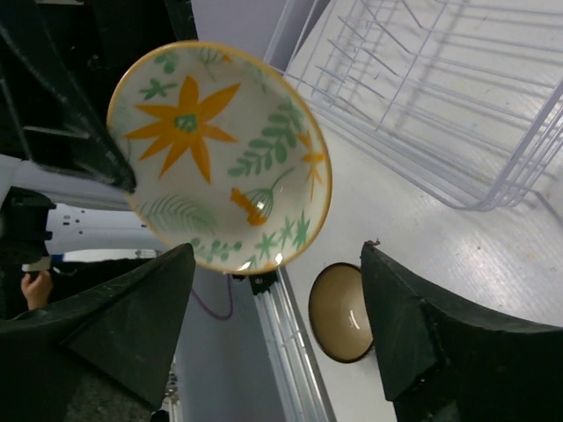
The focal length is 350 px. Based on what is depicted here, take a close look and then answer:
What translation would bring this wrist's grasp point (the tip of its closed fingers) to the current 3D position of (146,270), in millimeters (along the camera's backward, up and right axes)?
(40, -1, -40)

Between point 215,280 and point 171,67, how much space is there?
27.02 inches

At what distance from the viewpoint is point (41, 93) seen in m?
0.190

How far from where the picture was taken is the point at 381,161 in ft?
1.495

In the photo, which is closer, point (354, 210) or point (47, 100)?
point (47, 100)

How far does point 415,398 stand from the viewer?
0.084 m

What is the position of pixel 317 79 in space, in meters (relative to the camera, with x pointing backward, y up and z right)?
(-0.606, 0.228, 0.051)

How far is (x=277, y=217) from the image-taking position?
0.636ft

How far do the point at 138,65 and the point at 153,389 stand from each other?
0.416ft

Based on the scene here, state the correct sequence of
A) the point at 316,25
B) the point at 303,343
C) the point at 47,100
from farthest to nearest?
the point at 316,25 > the point at 303,343 > the point at 47,100

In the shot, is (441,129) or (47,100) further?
(441,129)

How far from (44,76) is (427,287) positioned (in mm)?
191

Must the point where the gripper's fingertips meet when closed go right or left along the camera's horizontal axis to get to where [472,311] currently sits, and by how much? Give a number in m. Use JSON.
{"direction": "right", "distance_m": 0.047}

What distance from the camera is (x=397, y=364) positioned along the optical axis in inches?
3.84

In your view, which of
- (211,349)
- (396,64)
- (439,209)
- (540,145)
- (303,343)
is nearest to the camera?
(540,145)

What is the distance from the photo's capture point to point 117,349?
84 millimetres

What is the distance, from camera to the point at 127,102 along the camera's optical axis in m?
0.164

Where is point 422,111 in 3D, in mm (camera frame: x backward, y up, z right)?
(-422, 120, 164)

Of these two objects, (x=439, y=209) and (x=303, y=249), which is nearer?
(x=303, y=249)

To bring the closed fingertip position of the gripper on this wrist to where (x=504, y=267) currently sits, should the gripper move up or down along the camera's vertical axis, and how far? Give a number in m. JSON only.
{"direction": "down", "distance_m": 0.036}

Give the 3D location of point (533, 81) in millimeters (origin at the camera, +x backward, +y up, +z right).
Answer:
(-320, 120, 229)

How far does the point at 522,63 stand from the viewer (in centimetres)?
33.8

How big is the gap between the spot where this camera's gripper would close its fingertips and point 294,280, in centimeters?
43.1

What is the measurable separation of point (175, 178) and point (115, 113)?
46 millimetres

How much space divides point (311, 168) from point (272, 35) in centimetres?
59.4

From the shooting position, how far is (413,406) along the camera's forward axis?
0.280ft

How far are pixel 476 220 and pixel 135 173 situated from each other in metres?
0.321
